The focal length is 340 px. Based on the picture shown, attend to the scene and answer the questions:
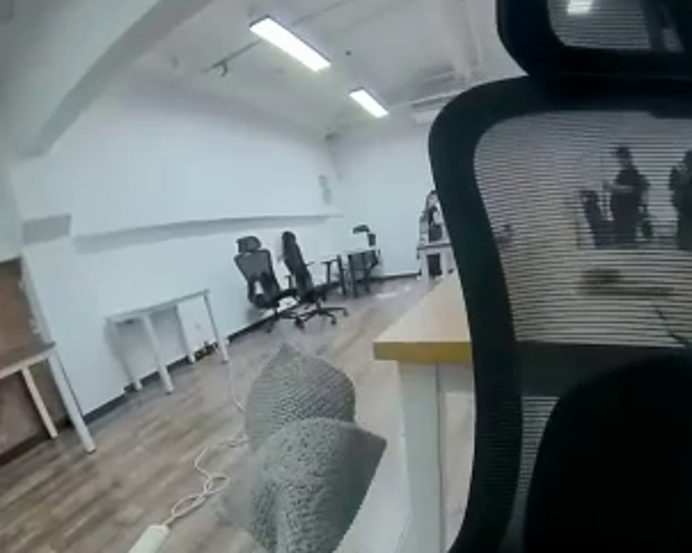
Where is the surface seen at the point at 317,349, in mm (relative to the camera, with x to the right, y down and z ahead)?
(-252, 643, 3042)

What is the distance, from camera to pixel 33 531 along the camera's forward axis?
92.1 centimetres

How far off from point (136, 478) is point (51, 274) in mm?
1801

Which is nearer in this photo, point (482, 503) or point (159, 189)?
point (482, 503)

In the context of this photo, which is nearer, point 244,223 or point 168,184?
point 168,184

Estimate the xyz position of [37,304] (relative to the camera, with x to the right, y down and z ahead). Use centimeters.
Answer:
(-226.2, 4.5, 205.1)

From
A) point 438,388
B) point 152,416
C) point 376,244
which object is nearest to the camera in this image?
point 438,388

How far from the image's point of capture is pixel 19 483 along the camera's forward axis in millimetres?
1328

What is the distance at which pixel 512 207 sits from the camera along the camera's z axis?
307 millimetres

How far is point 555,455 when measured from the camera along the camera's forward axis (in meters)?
0.244

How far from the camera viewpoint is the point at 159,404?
2284mm

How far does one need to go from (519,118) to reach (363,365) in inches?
89.37

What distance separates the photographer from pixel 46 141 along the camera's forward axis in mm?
1984

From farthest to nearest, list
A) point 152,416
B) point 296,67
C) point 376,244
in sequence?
point 376,244 → point 296,67 → point 152,416

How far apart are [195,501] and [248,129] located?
4534 mm

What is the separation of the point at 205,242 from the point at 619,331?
392.4cm

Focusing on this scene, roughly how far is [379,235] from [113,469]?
5.393 meters

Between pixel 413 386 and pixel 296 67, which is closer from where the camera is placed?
pixel 413 386

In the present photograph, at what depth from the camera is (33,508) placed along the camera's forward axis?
1088 mm

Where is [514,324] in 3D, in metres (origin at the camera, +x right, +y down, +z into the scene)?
(0.146, 0.036, 0.290)

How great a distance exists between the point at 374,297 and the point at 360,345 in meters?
2.285

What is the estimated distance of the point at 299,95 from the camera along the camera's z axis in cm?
487.8

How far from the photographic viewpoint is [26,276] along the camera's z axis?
2.041 metres
